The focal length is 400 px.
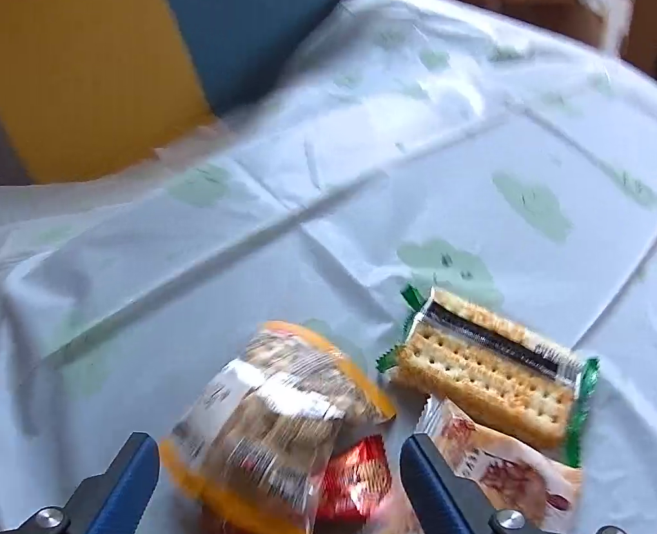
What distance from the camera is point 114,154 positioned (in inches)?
26.43

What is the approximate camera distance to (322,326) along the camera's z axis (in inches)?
7.72

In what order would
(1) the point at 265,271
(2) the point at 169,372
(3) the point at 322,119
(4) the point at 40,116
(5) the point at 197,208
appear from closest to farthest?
1. (2) the point at 169,372
2. (1) the point at 265,271
3. (5) the point at 197,208
4. (3) the point at 322,119
5. (4) the point at 40,116

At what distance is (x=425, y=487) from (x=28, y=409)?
21.9 cm

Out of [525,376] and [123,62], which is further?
[123,62]

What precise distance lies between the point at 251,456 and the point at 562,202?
0.845ft

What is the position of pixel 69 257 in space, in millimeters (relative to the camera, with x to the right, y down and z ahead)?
(-186, -14, 245)

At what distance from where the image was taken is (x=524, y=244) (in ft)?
0.74

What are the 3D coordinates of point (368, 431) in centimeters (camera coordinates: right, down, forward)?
(1.7, 6.5, 14.9)

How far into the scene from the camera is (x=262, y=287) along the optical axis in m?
0.21

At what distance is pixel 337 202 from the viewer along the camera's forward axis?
0.25m

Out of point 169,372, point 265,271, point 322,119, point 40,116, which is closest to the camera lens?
point 169,372

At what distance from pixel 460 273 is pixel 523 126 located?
188 millimetres

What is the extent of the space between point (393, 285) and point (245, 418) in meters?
0.11

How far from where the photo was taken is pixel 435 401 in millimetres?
154

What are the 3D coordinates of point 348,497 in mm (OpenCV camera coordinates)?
(10, 86, 132)

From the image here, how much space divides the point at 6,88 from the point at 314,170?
65.0 cm

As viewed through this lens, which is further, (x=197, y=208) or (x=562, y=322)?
(x=197, y=208)

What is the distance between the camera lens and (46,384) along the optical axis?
7.04 inches

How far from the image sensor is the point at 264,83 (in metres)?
0.75

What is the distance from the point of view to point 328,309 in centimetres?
20.2

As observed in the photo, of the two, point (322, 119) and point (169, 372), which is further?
point (322, 119)

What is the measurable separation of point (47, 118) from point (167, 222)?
0.56 metres
